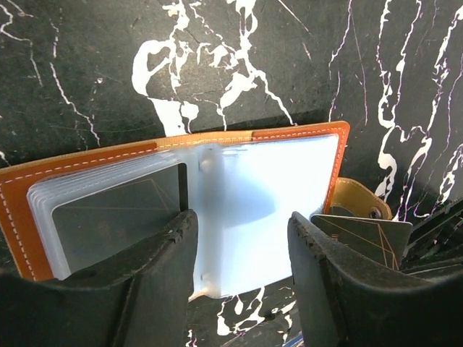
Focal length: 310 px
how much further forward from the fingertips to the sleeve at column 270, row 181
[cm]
1.4
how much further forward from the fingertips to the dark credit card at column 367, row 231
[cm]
0.7
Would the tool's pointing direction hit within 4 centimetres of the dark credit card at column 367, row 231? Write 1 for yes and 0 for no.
0
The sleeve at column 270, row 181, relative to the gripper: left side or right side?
right
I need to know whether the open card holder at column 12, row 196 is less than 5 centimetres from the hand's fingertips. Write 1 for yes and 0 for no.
0
